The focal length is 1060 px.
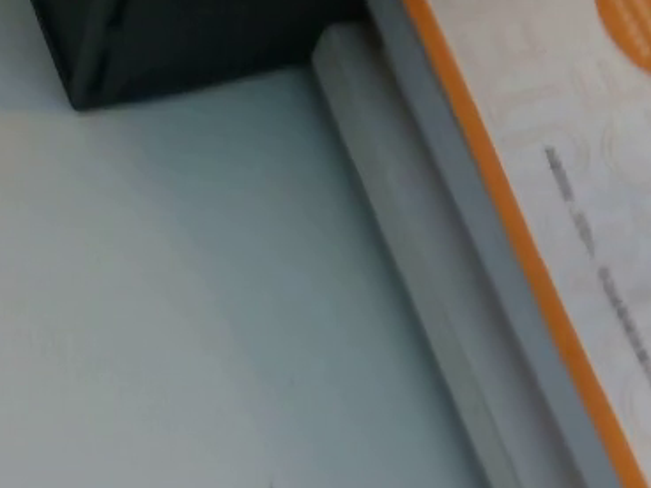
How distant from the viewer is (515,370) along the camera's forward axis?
30.6 centimetres

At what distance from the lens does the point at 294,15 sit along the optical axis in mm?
316

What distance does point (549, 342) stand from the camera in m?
0.28

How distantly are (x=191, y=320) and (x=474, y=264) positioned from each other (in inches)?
3.32

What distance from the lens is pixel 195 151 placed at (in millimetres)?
334

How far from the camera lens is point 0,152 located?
1.028 ft

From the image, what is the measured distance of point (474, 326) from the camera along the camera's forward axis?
1.015 ft

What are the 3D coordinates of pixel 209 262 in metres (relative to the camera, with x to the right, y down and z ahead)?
(-0.035, 0.006, 0.322)

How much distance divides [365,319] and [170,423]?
7.1cm

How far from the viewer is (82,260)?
1.014ft

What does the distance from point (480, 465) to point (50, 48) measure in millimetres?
183

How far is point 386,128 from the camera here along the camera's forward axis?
0.32 meters

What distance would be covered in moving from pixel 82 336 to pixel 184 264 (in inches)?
1.52

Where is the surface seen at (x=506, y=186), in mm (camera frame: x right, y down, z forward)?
(48, -15, 288)

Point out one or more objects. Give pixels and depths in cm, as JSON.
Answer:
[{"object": "book", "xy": [639, 213], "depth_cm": 29.6}]
